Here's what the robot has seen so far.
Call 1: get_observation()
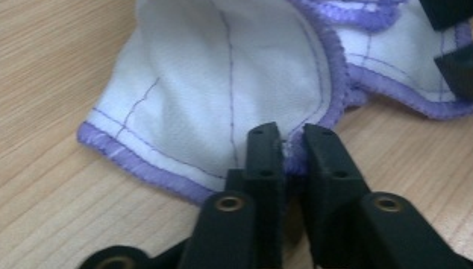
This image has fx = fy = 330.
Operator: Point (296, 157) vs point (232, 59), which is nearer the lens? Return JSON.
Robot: {"result": "point (296, 157)"}
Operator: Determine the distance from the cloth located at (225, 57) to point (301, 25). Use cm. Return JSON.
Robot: {"result_cm": 3.2}
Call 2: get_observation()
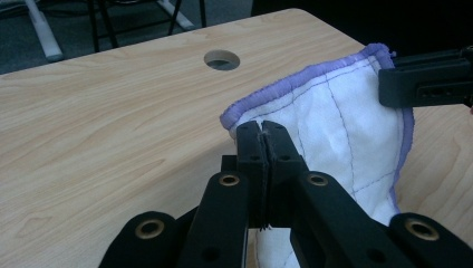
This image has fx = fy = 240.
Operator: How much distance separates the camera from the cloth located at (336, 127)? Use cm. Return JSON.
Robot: {"result_cm": 13.5}
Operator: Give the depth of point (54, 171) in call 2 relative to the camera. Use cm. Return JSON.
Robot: {"result_cm": 19.9}
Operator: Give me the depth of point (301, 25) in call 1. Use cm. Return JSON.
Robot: {"result_cm": 9.2}
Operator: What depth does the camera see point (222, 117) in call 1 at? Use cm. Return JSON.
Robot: {"result_cm": 11.1}
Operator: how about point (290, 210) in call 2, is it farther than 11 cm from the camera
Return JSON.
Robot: {"result": false}
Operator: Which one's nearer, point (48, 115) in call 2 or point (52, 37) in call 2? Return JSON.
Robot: {"result": "point (48, 115) in call 2"}
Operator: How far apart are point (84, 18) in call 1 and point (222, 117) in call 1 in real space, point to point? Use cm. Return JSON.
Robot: {"result_cm": 9.4}
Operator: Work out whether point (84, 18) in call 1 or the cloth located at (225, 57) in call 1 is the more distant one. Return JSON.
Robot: {"result": "point (84, 18) in call 1"}
